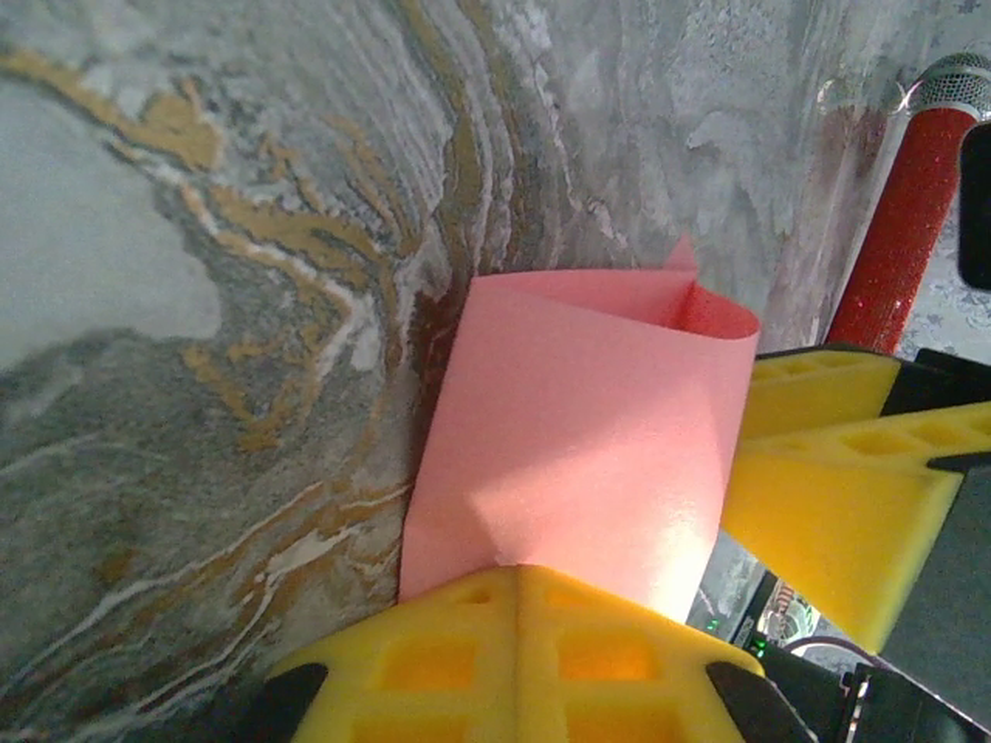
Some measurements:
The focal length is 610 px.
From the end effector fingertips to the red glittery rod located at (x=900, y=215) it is fifteen inches.
